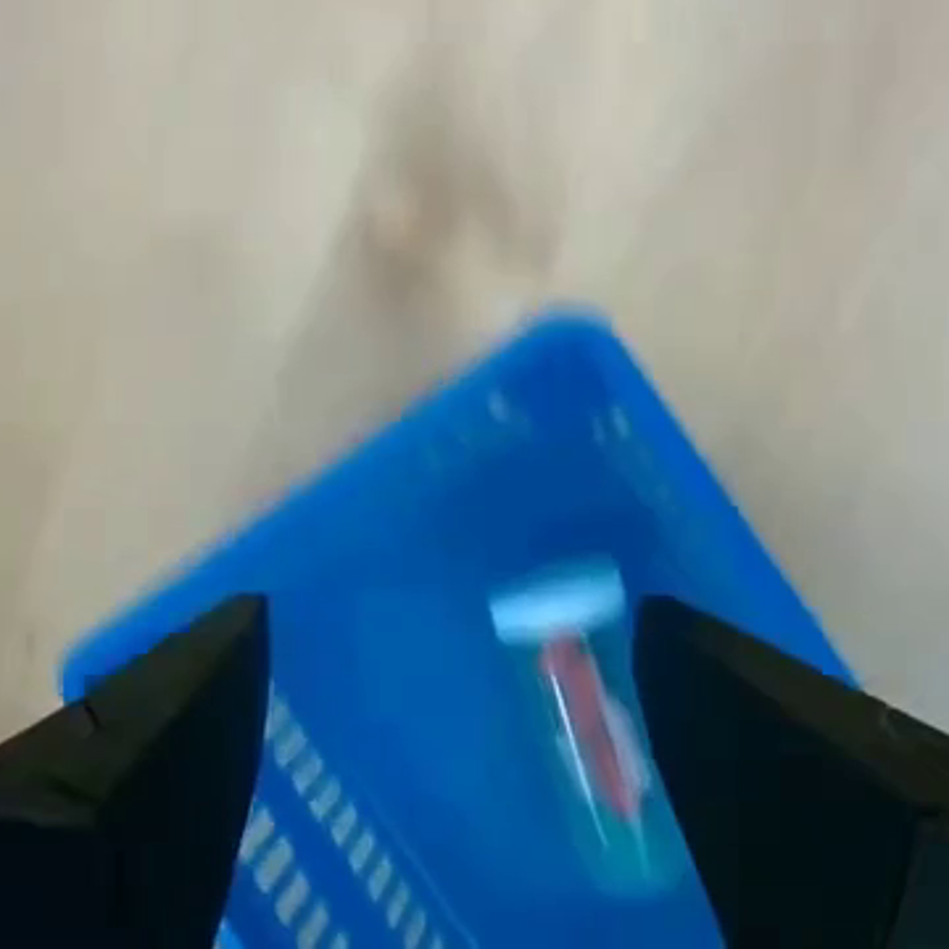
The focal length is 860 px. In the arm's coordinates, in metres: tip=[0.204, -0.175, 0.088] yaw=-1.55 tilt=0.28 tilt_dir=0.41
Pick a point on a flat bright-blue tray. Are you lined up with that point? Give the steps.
Flat bright-blue tray: at (544, 554)
Where the gripper would land: (454, 530)
Gap right in the image ~ 0.021 m
Gap up in the image ~ -0.006 m
Image right, in the arm's axes = (cos(yaw), sin(yaw)) = (cos(-1.55), sin(-1.55)) = (0.021, -1.000)
Image up, in the arm's axes = (-sin(yaw), cos(yaw)) = (1.000, 0.021)
Move = gap right * image right + gap up * image up = 0.021 * (0.021, -1.000) + (-0.006) * (1.000, 0.021) = (-0.006, -0.021) m
Target = tip + move = (0.204, -0.175) + (-0.006, -0.021) = (0.198, -0.196) m
Length of the move = sqrt((-0.006)**2 + (-0.021)**2) = 0.022 m
Lined up (within 0.02 m)? 0.022 >= 0.02, so no
